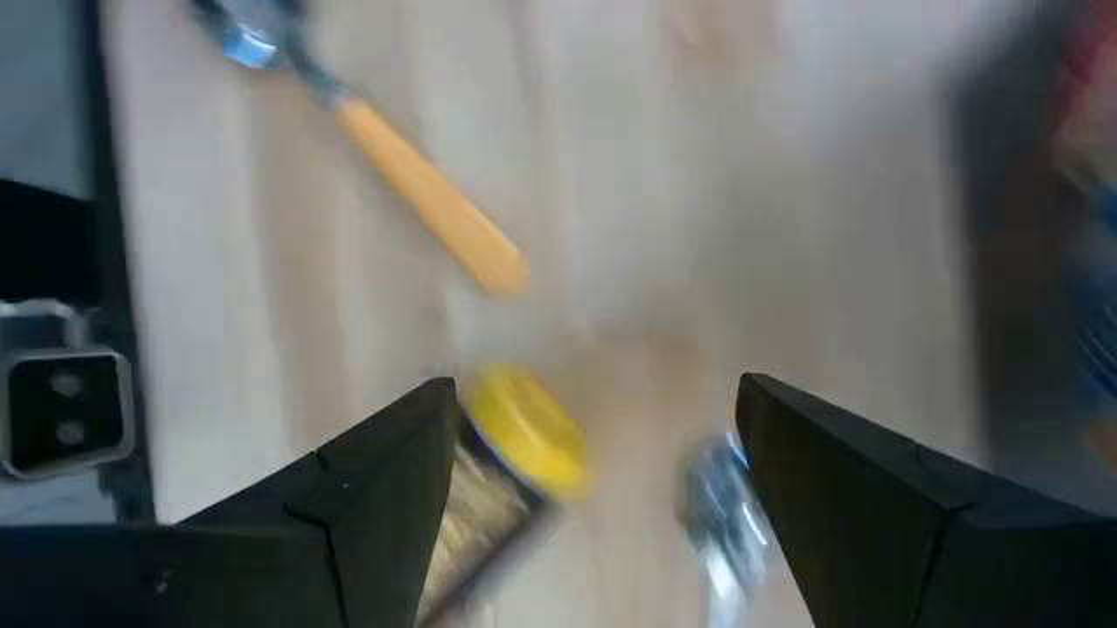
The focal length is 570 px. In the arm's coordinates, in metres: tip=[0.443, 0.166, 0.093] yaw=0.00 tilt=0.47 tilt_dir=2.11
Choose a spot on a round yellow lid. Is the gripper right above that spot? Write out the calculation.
Round yellow lid: at (526, 426)
Where the gripper would land: (652, 374)
Offset right in the image: about -0.030 m
Offset up in the image: about -0.012 m
Image right, in the arm's axes = (cos(yaw), sin(yaw)) = (cos(0.00), sin(0.00)) = (1.000, 0.000)
Image up, in the arm's axes = (-sin(yaw), cos(yaw)) = (0.000, 1.000)
Move = offset right * image right + offset up * image up = -0.030 * (1.000, 0.000) + (-0.012) * (0.000, 1.000) = (-0.030, -0.012) m
New position = tip + move = (0.443, 0.166) + (-0.030, -0.012) = (0.413, 0.154) m
Length of the move = sqrt((-0.030)^2 + (-0.012)^2) = 0.032 m
Lined up (within 0.02 m)? 0.032 >= 0.02, so no
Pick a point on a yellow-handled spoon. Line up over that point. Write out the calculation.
Yellow-handled spoon: at (253, 27)
Where the gripper would land: (652, 374)
Offset right in the image: about -0.152 m
Offset up in the image: about 0.133 m
Image right, in the arm's axes = (cos(yaw), sin(yaw)) = (cos(0.00), sin(0.00)) = (1.000, 0.000)
Image up, in the arm's axes = (-sin(yaw), cos(yaw)) = (0.000, 1.000)
Move = offset right * image right + offset up * image up = -0.152 * (1.000, 0.000) + 0.133 * (0.000, 1.000) = (-0.152, 0.133) m
New position = tip + move = (0.443, 0.166) + (-0.152, 0.133) = (0.291, 0.299) m
Length of the move = sqrt((-0.152)^2 + 0.133^2) = 0.202 m
Lined up before moving (within 0.02 m)? 0.202 >= 0.02, so no
